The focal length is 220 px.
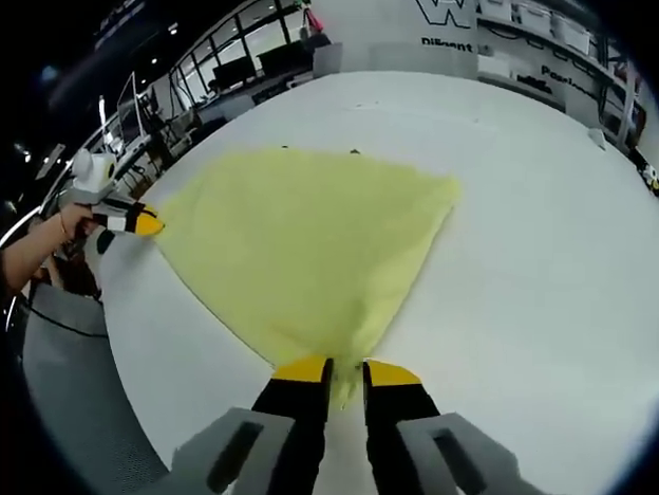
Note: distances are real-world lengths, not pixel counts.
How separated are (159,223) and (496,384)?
41.0cm

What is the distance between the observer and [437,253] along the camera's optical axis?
0.15m

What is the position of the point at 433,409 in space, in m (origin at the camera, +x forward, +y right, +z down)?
(0.056, 0.035, 0.056)

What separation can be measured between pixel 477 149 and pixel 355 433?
319 millimetres

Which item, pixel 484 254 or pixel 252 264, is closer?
pixel 484 254

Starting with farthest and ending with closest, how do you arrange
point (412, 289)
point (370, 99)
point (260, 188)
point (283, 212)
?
point (370, 99) → point (260, 188) → point (283, 212) → point (412, 289)

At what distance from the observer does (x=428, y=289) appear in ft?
0.44

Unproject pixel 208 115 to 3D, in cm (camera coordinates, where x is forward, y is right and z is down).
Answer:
(203.3, -146.0, -158.2)

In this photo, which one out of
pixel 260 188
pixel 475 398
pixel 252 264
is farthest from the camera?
pixel 260 188

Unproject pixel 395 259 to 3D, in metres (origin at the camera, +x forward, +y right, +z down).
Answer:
(0.149, 0.045, 0.008)

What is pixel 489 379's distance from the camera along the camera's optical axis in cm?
8.7

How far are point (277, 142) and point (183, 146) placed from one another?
169.44 inches

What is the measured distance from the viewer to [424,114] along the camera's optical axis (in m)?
0.31

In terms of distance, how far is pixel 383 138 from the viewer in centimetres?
27.2

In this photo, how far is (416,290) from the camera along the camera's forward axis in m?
0.14

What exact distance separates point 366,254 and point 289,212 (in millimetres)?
92

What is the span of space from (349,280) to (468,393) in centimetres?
10.7

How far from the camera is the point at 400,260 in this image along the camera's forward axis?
147 millimetres

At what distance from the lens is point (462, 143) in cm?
23.5

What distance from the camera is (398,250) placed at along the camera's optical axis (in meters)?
0.15

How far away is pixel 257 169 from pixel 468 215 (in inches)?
10.32

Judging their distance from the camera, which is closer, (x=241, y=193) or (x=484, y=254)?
(x=484, y=254)

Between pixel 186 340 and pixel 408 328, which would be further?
pixel 186 340
